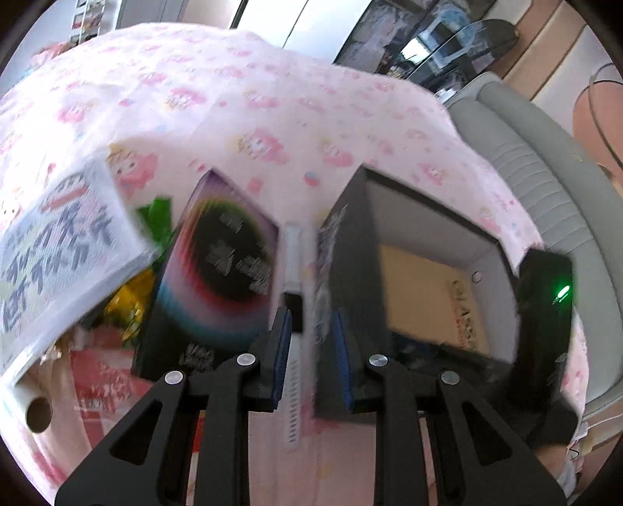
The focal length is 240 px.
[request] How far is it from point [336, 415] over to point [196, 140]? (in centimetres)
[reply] Looks like 36.7 cm.
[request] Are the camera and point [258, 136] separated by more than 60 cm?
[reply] No
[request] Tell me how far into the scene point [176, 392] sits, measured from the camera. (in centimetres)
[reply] Depth: 5.4 cm.
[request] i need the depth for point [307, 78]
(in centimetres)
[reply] Roughly 62.6 cm.
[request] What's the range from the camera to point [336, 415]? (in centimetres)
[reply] That's 15.9 cm.
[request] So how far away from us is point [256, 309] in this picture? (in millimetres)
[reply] Roughly 196 mm from the viewpoint.
